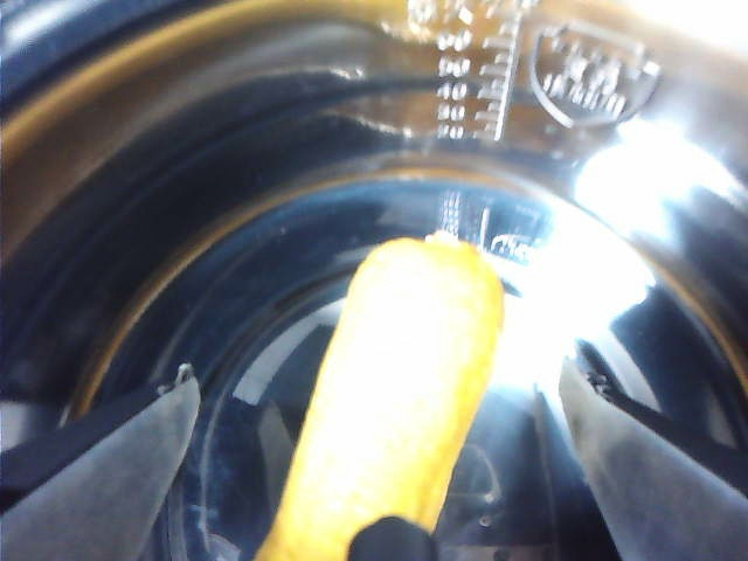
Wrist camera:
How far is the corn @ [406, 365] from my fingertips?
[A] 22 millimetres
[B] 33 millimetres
[A] 22 millimetres
